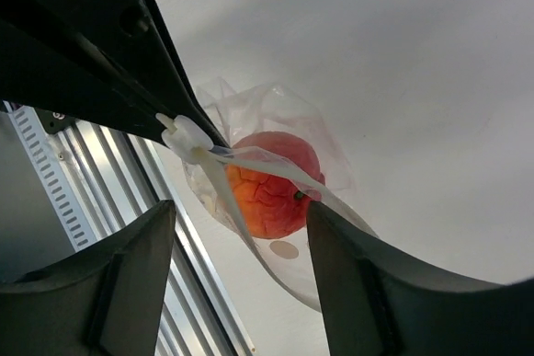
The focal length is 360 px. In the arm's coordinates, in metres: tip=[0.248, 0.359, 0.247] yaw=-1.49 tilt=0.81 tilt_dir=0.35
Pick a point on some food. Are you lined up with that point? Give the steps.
Food: pixel (273, 207)
Spot straight below the gripper: (261, 190)
Error right in the image ~ 0.005 m
Error up in the image ~ -0.009 m
Image right, in the arm's axes = (cos(yaw), sin(yaw)) = (cos(-1.49), sin(-1.49)) = (0.081, -0.997)
Image up, in the arm's axes = (-sin(yaw), cos(yaw)) = (0.997, 0.081)
Move = error right * image right + error up * image up = 0.005 * (0.081, -0.997) + (-0.009) * (0.997, 0.081) = (-0.009, -0.006) m
New position = tip + move = (0.248, 0.359) + (-0.009, -0.006) = (0.239, 0.353) m
Length of the move = sqrt((-0.009)**2 + (-0.006)**2) = 0.011 m
Lined up (within 0.02 m)? 0.011 < 0.02, so yes
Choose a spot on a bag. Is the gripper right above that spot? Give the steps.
Bag: pixel (265, 120)
Spot straight below the gripper: (261, 190)
Error right in the image ~ -0.039 m
Error up in the image ~ 0.040 m
Image right, in the arm's axes = (cos(yaw), sin(yaw)) = (cos(-1.49), sin(-1.49)) = (0.081, -0.997)
Image up, in the arm's axes = (-sin(yaw), cos(yaw)) = (0.997, 0.081)
Move = error right * image right + error up * image up = -0.039 * (0.081, -0.997) + 0.040 * (0.997, 0.081) = (0.037, 0.042) m
New position = tip + move = (0.248, 0.359) + (0.037, 0.042) = (0.285, 0.401) m
Length of the move = sqrt(0.037**2 + 0.042**2) = 0.056 m
Lined up (within 0.02 m)? 0.056 >= 0.02, so no
